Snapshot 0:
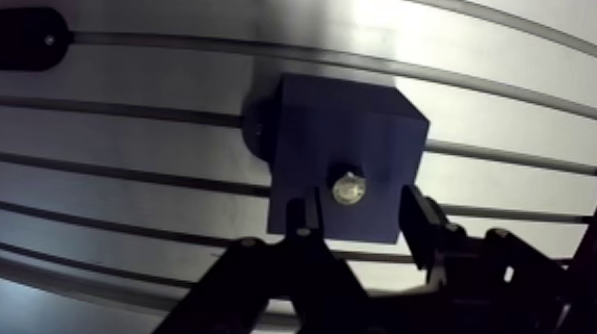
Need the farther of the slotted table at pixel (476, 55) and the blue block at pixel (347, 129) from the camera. slotted table
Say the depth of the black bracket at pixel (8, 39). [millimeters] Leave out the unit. 217
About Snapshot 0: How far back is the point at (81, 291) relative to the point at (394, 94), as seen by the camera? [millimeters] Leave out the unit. 86
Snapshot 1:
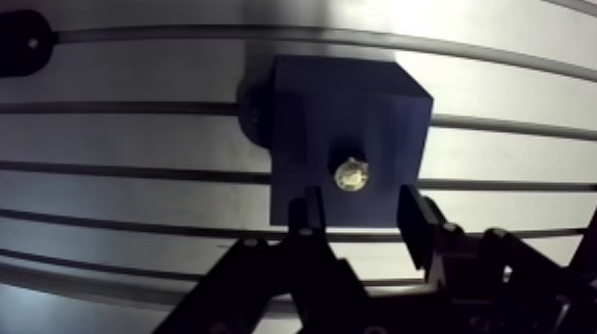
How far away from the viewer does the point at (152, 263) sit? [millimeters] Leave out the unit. 311
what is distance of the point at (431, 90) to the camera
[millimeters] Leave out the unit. 247
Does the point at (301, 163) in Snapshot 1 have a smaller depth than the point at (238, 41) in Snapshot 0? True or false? True.
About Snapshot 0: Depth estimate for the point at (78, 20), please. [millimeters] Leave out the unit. 226
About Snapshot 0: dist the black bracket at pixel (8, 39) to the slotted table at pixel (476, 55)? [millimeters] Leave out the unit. 327
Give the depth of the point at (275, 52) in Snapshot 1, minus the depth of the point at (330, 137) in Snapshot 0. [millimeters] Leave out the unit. 40
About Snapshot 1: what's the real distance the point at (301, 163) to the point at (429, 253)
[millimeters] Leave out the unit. 77
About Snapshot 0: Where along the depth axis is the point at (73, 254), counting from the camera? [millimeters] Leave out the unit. 308
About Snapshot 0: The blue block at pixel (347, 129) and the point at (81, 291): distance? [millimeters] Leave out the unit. 292
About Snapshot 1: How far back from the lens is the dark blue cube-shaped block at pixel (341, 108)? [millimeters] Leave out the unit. 178
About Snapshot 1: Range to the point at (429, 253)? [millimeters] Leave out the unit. 136
